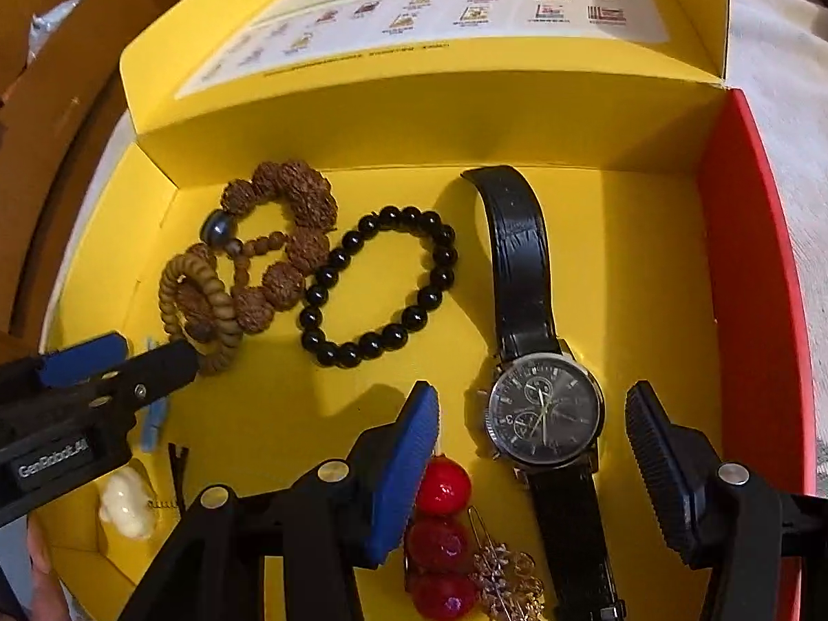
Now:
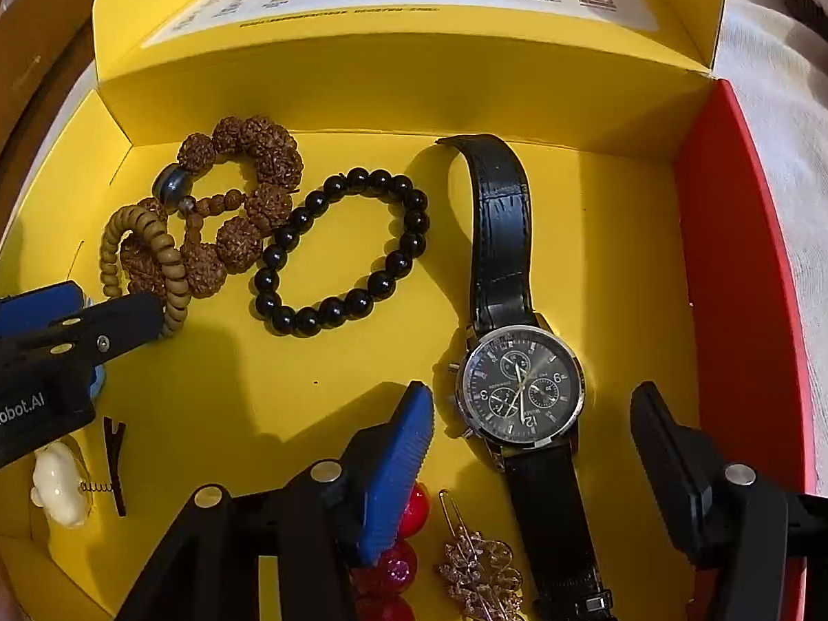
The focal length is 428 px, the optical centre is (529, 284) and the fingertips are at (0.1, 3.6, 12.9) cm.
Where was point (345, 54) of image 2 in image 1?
[364, 98]
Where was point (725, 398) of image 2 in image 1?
[742, 416]
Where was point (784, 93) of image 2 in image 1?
[814, 87]
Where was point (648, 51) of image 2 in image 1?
[657, 68]
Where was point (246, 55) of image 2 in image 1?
[272, 105]
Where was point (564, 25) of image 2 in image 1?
[572, 48]
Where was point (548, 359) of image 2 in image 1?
[569, 384]
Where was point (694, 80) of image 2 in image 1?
[706, 92]
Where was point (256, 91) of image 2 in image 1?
[288, 135]
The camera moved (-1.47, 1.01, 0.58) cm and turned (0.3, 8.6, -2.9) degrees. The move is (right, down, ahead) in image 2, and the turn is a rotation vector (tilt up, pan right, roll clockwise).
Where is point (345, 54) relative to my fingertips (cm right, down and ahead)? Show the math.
In image 1: (364, 98)
Lens distortion: too large to triangulate
Depth ≈ 14.0 cm
Right of the camera ≈ -7.3 cm
Down from the camera ≈ -9.1 cm
Offset = (right, down, depth) − fingertips = (-7.3, -9.1, 14.0) − (0.1, 3.6, 12.9) = (-7.4, -12.7, 1.1) cm
If I closed now, would that point be between the fingertips? no
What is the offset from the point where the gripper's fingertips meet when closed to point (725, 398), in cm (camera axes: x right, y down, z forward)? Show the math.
In image 1: (742, 416)
Lens distortion: too large to triangulate
Depth ≈ 12.0 cm
Right of the camera ≈ 6.1 cm
Down from the camera ≈ 3.5 cm
Offset = (right, down, depth) − fingertips = (6.1, 3.5, 12.0) − (0.1, 3.6, 12.9) = (6.0, -0.1, -0.9) cm
If I closed now, would that point be between the fingertips? no
